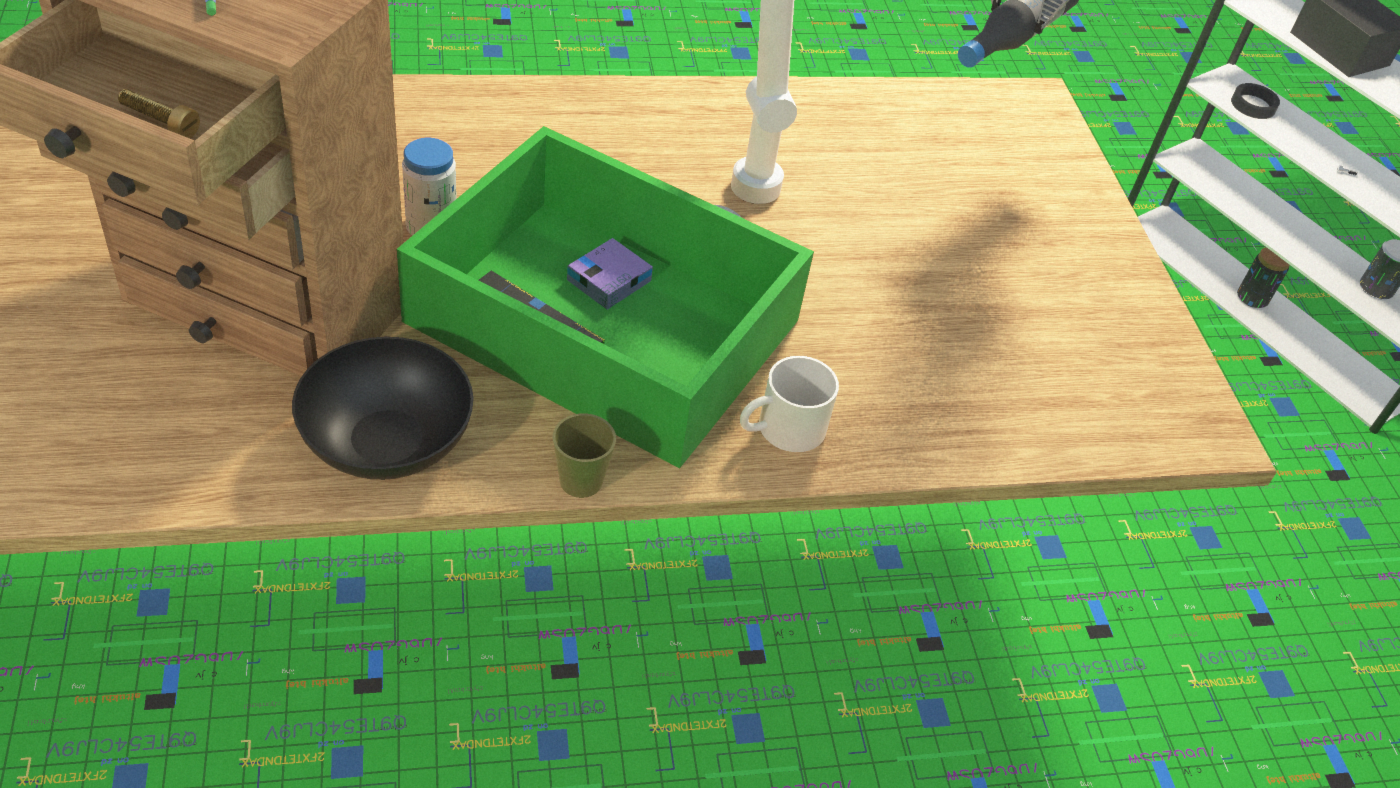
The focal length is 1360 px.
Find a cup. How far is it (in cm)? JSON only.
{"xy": [583, 445], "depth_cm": 153.4}
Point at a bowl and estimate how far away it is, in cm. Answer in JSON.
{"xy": [383, 407], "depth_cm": 157.5}
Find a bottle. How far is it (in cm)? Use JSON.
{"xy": [1006, 29], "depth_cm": 178.1}
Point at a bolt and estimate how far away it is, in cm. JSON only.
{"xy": [172, 117], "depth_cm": 128.4}
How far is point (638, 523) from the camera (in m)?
2.54
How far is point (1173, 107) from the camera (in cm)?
302.5
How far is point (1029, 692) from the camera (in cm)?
238.4
